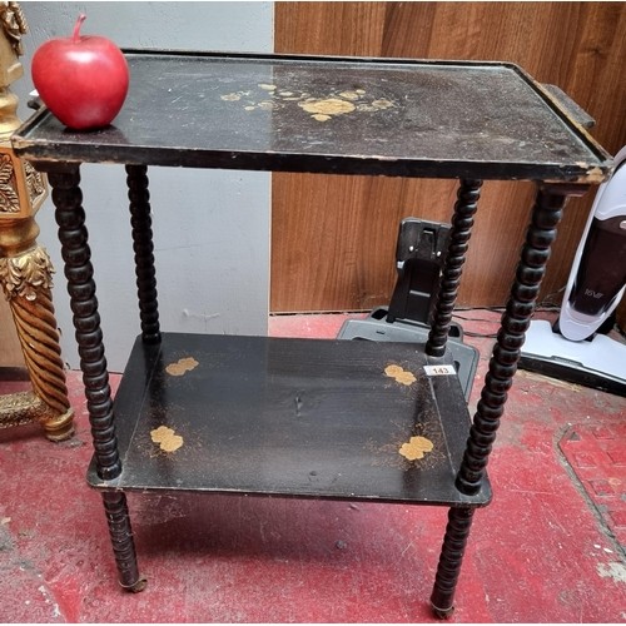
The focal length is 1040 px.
width check, the red apple seen at (82, 79) vs 5.5cm: is it wider
Answer: Yes
depth of the dark wooden leg seen at (498, 381)
Answer: Approximately 121.0cm
